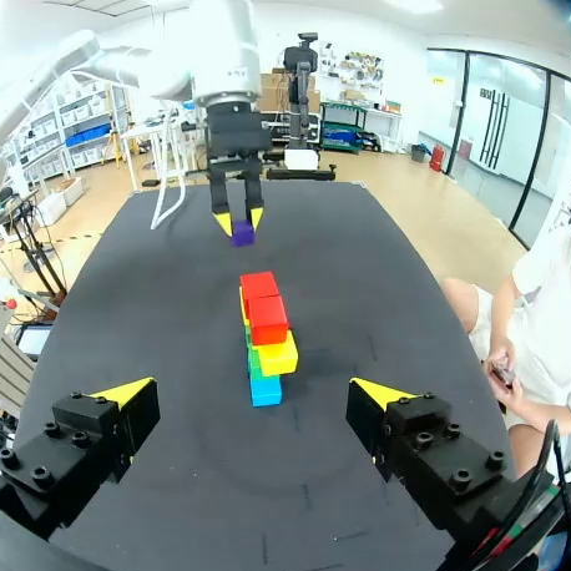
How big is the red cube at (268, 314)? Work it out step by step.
Actual span ≈ 4.1 cm
Edge pixels: (266, 296), (271, 343)
Span in the image = √((271 - 266)² + (343 - 296)²) = 47 px
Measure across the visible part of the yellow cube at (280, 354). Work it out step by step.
Actual span ≈ 3.2 cm
Edge pixels: (259, 361), (295, 350)
Span in the image = √((295 - 259)² + (361 - 350)²) = 38 px
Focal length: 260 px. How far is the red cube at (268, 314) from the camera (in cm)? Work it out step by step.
Depth = focal length · actual span / span in the image = 260 · 4.1 / 47 = 22.7 cm
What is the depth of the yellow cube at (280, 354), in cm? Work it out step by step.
Depth = focal length · actual span / span in the image = 260 · 3.2 / 38 = 21.9 cm
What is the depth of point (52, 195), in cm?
214.7
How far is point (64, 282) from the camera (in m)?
1.506
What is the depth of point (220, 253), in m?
0.465
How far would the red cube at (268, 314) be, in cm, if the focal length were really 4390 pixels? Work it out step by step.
Depth = focal length · actual span / span in the image = 4390 · 4.1 / 47 = 383.0 cm
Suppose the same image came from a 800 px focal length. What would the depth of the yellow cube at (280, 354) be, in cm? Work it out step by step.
Depth = focal length · actual span / span in the image = 800 · 3.2 / 38 = 67.4 cm
